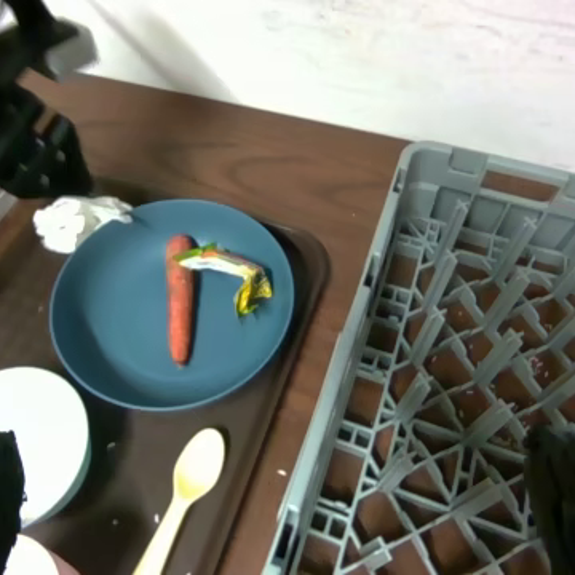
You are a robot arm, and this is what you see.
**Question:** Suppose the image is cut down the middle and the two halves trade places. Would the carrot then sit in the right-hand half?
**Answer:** yes

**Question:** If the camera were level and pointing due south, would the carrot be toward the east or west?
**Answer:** east

